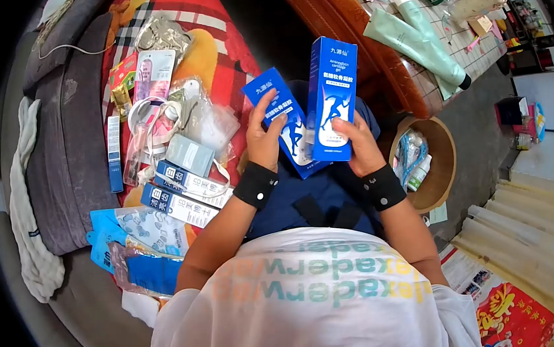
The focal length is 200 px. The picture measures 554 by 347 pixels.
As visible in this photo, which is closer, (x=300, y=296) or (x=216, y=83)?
(x=300, y=296)

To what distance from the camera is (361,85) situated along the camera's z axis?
0.522 m

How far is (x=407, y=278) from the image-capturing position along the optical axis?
158 millimetres

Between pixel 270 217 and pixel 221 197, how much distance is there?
0.120 metres

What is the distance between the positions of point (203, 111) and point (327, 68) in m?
0.262

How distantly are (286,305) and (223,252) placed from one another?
16.0 centimetres

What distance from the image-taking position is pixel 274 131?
29.6cm

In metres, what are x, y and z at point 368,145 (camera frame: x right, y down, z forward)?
(0.132, -0.041, 0.272)

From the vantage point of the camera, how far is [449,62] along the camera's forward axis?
10.28 inches

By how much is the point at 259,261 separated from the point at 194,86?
1.207 ft

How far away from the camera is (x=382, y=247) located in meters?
0.198

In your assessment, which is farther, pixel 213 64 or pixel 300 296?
pixel 213 64

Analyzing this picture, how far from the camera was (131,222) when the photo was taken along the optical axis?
38.4cm

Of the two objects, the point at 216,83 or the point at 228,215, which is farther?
the point at 216,83

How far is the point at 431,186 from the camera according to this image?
73.0 centimetres

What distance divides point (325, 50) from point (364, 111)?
0.616 ft

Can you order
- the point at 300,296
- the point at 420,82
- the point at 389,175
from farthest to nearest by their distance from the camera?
the point at 420,82 → the point at 389,175 → the point at 300,296

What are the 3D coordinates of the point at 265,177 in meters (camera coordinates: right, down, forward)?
(-0.017, 0.006, 0.307)

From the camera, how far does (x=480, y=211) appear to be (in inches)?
33.11

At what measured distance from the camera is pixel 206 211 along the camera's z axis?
406 millimetres

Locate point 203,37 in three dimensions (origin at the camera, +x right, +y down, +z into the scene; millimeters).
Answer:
(-182, -315, 377)

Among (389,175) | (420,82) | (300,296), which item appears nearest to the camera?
(300,296)

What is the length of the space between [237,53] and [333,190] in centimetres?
36.3
